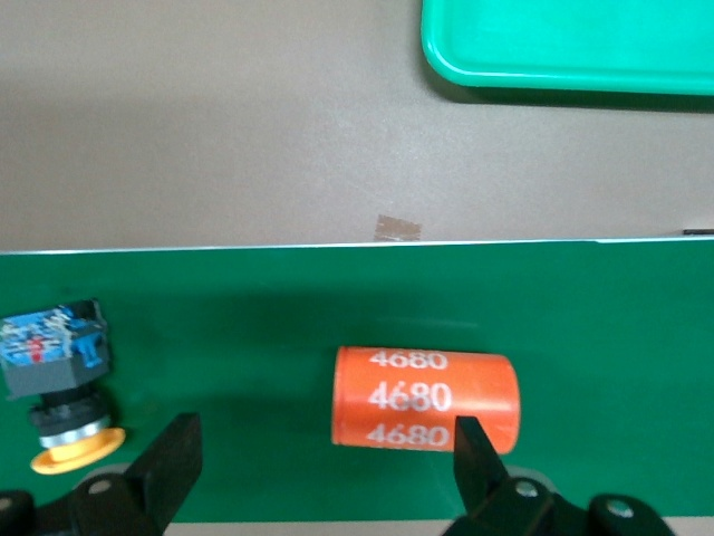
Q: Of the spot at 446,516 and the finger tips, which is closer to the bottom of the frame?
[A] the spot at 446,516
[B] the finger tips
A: A
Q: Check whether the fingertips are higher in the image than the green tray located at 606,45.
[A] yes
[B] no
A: B
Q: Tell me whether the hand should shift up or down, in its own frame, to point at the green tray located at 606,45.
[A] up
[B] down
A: A
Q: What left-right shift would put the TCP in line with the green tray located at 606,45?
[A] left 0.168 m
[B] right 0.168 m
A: B
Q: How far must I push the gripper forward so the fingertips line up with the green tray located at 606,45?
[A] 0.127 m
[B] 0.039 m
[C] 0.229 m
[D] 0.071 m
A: A
